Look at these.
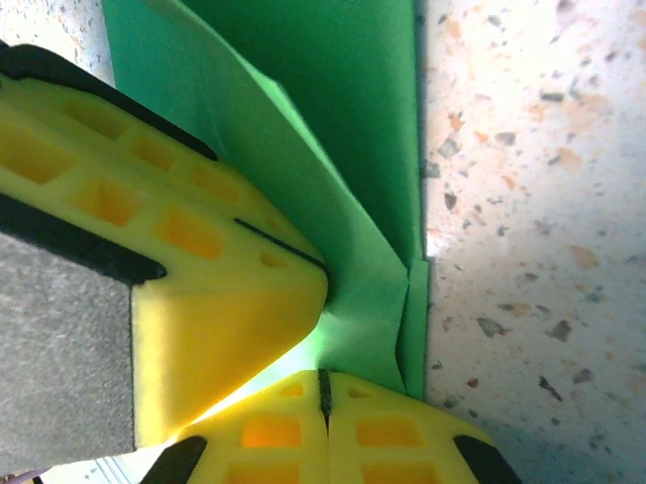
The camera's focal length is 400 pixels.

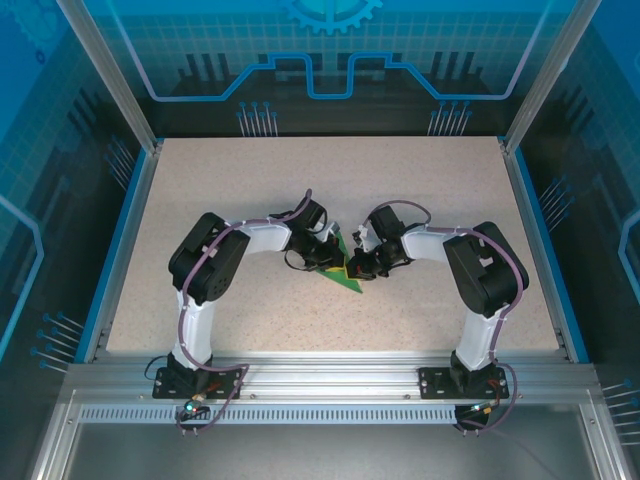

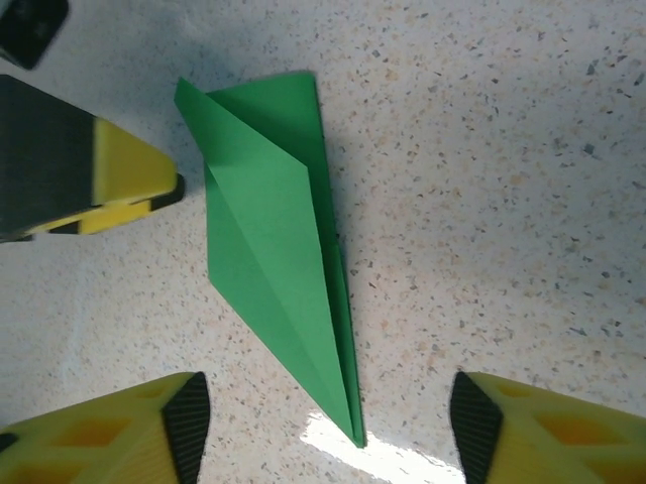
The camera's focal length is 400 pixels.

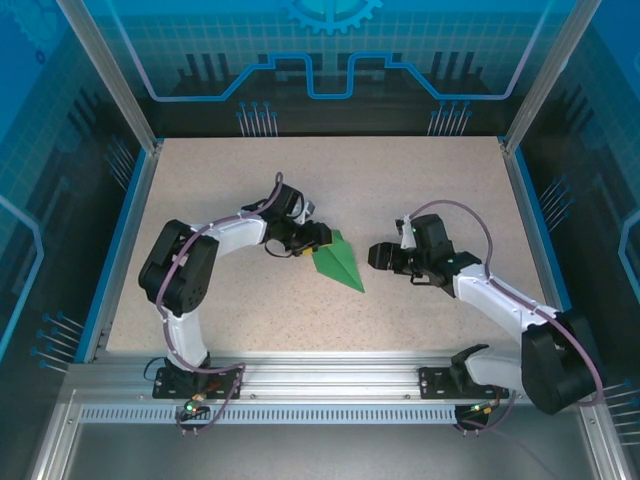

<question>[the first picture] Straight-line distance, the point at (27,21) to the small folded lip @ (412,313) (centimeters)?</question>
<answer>17.9cm</answer>
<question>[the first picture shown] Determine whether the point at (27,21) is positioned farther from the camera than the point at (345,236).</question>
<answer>yep</answer>
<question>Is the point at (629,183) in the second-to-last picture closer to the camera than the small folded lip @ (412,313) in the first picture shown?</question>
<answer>nope</answer>
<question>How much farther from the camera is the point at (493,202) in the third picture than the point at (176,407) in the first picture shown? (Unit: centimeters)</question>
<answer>10.4cm</answer>
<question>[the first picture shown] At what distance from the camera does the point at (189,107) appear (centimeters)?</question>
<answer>9.4cm</answer>
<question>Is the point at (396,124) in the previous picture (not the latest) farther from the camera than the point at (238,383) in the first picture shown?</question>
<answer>yep</answer>
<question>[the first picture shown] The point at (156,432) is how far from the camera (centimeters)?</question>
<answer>6.2cm</answer>
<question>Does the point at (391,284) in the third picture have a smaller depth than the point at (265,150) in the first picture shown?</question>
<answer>nope</answer>
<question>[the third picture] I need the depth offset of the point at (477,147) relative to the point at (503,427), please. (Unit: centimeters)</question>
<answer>10.3cm</answer>
